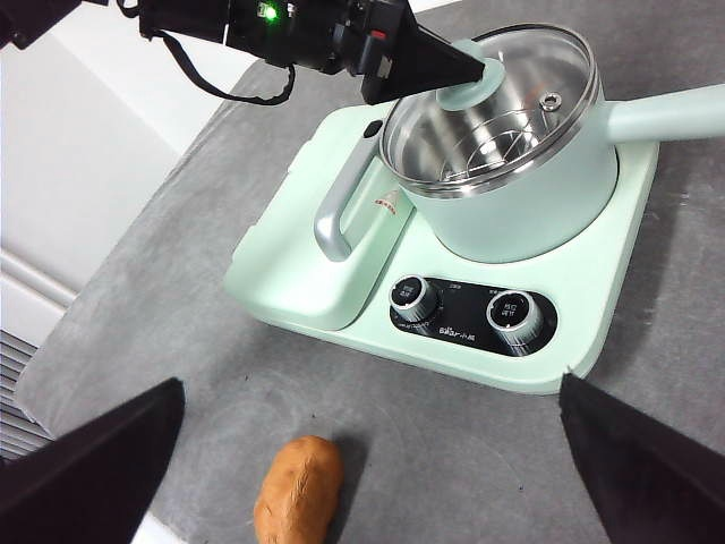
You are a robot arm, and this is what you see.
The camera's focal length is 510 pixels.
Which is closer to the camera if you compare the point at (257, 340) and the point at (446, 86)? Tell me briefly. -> The point at (446, 86), I think.
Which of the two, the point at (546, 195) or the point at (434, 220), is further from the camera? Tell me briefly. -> Farther: the point at (434, 220)
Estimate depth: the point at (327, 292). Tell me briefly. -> Maybe 0.422 m.
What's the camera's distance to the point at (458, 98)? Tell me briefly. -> It's roughly 0.350 m from the lens.
